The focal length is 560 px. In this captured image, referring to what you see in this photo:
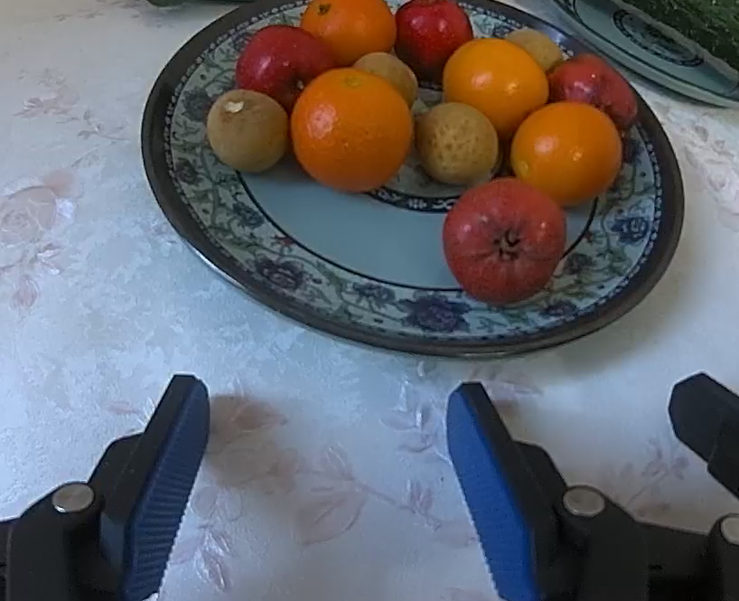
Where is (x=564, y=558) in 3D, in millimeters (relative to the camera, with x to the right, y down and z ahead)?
(29, 38, 71)

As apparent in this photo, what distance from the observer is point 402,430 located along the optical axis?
12.8 cm

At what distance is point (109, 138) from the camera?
0.564 ft

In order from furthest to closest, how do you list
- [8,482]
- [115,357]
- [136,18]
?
[136,18] → [115,357] → [8,482]

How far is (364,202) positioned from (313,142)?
26 mm

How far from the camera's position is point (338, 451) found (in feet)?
0.407

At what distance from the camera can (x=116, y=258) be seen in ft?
0.477

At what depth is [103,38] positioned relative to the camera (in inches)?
8.13

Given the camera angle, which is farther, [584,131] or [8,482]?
[584,131]

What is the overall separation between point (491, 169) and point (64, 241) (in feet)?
0.425

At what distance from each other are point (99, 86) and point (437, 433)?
17.8 cm

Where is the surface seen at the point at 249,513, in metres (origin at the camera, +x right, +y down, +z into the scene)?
(-0.025, 0.047, 0.114)

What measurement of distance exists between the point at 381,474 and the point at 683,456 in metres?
0.082

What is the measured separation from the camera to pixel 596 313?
0.429ft

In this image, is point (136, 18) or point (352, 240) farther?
point (136, 18)

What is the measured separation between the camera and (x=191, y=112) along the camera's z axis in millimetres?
165

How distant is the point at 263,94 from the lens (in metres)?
0.149

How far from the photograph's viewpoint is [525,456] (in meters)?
0.092

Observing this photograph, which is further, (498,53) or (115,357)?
(498,53)

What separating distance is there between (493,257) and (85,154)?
0.452 ft

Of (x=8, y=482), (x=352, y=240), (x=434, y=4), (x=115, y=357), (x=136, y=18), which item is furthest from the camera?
(x=136, y=18)

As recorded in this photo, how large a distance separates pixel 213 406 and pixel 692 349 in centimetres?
13.7

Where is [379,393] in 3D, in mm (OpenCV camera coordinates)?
(3, 23, 133)
